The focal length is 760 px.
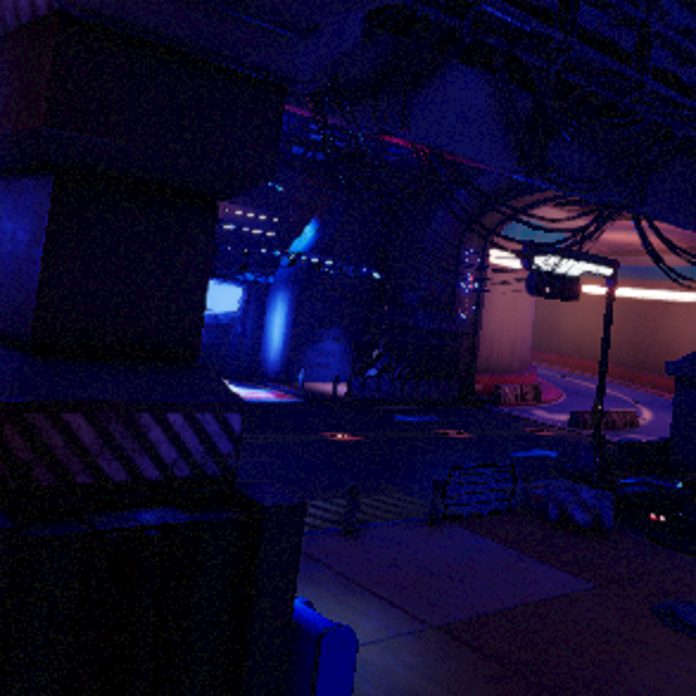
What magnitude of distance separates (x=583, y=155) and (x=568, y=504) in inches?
348

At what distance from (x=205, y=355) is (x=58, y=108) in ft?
105

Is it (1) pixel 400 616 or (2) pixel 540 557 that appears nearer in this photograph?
(1) pixel 400 616

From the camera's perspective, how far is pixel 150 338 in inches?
333

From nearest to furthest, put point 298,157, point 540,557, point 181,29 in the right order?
point 181,29, point 540,557, point 298,157

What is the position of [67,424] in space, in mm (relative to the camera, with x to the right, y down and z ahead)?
(-2805, 727, 7396)

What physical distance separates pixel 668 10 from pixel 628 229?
42407 mm

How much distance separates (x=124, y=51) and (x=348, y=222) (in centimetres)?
3353

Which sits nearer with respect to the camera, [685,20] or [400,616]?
[400,616]

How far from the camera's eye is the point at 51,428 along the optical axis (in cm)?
728

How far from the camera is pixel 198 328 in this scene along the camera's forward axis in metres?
8.90

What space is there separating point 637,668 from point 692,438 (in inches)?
773

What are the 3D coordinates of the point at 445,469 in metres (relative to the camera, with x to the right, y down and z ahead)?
(2.80, 3.56, 26.00)

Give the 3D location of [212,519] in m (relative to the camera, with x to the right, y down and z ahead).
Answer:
(-1.49, 1.73, 8.26)

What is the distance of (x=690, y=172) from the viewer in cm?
2474

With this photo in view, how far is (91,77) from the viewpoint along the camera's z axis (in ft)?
22.6

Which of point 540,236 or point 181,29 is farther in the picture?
point 540,236

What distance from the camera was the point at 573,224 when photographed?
1898 inches

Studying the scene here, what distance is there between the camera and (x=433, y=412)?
125 feet

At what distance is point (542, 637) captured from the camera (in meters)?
13.8

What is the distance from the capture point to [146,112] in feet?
24.3

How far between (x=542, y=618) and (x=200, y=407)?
28.3ft

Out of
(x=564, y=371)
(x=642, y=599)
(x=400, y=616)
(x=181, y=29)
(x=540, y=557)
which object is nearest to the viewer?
(x=181, y=29)
